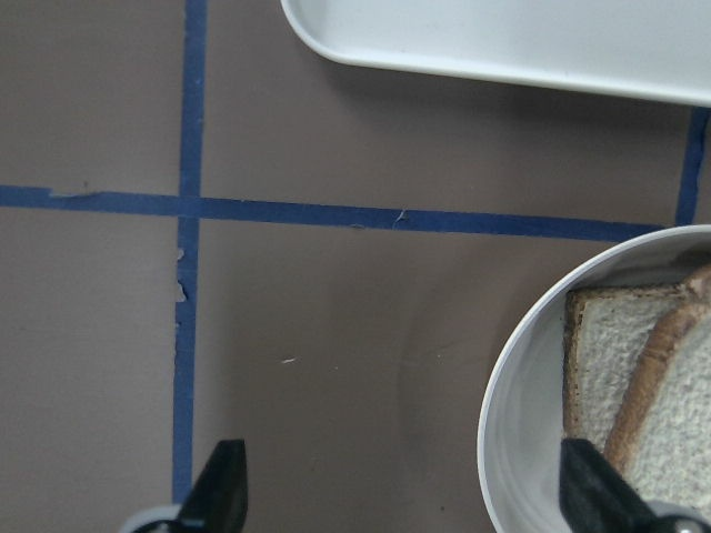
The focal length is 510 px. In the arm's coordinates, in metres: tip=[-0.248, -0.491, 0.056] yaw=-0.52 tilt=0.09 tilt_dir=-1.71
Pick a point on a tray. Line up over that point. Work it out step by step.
Tray: at (640, 49)
Going straight down, the gripper lands at: (382, 373)
Gap right in the picture ≈ 0.101 m
Gap up in the picture ≈ 0.133 m
Picture right, in the arm's axes = (cos(yaw), sin(yaw)) = (cos(-0.52), sin(-0.52)) = (0.868, -0.497)
Picture up, in the arm's axes = (-sin(yaw), cos(yaw)) = (0.497, 0.868)
Move = gap right * picture right + gap up * picture up = 0.101 * (0.868, -0.497) + 0.133 * (0.497, 0.868) = (0.154, 0.065) m
Goal = tip + move = (-0.248, -0.491) + (0.154, 0.065) = (-0.094, -0.426) m
Distance to move = sqrt(0.154^2 + 0.065^2) = 0.167 m
Lined up already (within 0.02 m)? 0.167 >= 0.02, so no
